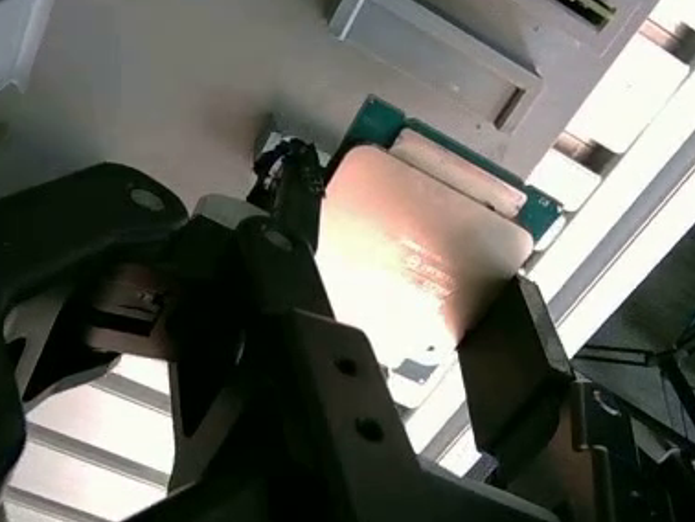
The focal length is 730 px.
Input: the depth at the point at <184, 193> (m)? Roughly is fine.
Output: around 0.23 m
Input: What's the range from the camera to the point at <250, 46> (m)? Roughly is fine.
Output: around 0.20 m
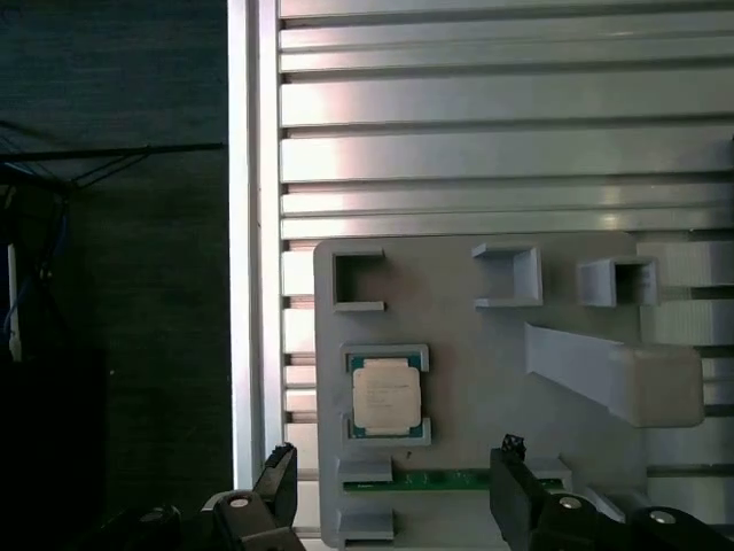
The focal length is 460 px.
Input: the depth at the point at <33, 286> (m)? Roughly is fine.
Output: around 1.07 m
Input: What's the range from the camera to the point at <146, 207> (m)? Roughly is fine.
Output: around 1.19 m
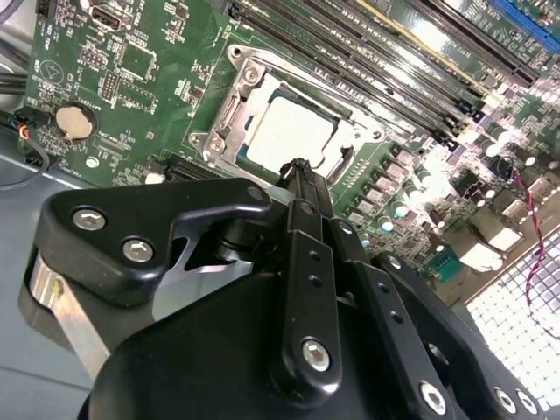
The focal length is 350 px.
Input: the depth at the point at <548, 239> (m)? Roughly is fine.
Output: around 0.21 m
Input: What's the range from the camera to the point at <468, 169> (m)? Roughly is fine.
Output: around 0.23 m
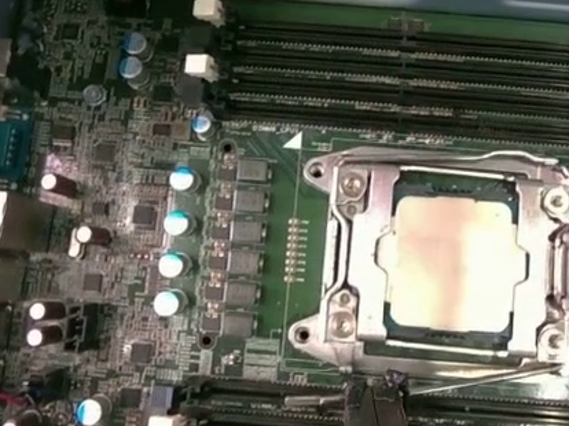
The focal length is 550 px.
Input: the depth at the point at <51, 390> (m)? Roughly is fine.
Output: around 0.18 m
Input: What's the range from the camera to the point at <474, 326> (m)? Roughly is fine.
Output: around 0.17 m
